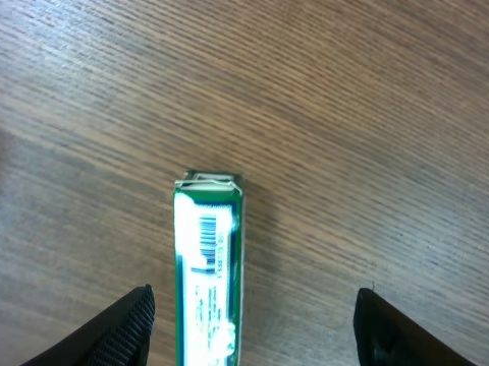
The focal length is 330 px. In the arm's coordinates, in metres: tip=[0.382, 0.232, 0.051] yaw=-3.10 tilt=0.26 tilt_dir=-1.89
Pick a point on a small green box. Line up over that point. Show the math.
Small green box: pixel (208, 194)
Going straight down, the gripper lands at: (246, 262)
Offset right in the picture: about -0.013 m
Offset up in the picture: about 0.027 m
Picture right, in the arm's axes = (cos(yaw), sin(yaw)) = (cos(-3.10), sin(-3.10)) = (-0.999, -0.042)
Picture up, in the arm's axes = (-sin(yaw), cos(yaw)) = (0.042, -0.999)
Move = offset right * picture right + offset up * picture up = -0.013 * (-0.999, -0.042) + 0.027 * (0.042, -0.999) = (0.014, -0.026) m
Target = tip + move = (0.382, 0.232) + (0.014, -0.026) = (0.396, 0.206) m
Length of the move = sqrt(0.014^2 + (-0.026)^2) = 0.030 m
Lined up before moving (within 0.02 m)? 0.030 >= 0.02, so no
